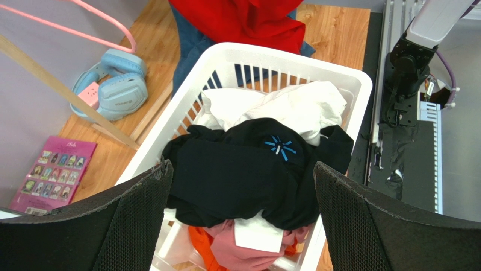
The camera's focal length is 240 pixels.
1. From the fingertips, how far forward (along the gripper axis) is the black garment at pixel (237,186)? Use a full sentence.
Along where the gripper points, the separation between its tips and the black garment at pixel (237,186) is 3.3 inches.
